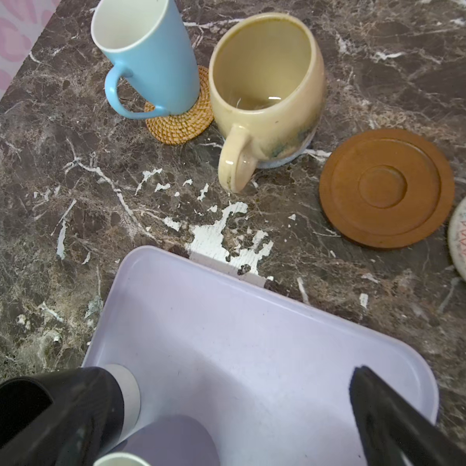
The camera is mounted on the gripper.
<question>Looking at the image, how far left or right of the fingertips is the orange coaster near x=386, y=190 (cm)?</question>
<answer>Right 15.0 cm.</answer>
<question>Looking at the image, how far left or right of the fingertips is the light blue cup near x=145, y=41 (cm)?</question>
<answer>Left 6.8 cm.</answer>
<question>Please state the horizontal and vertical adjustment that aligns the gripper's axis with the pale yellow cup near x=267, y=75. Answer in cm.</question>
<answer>Right 4.3 cm, then up 10.1 cm.</answer>
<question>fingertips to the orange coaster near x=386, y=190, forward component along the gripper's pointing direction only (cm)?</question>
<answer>16.9 cm.</answer>
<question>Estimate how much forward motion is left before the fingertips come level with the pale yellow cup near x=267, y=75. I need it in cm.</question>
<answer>23.1 cm.</answer>
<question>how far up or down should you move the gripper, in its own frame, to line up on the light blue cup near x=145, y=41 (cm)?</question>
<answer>Up 12.5 cm.</answer>
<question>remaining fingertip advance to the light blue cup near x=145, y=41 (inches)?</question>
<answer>8.5 in.</answer>
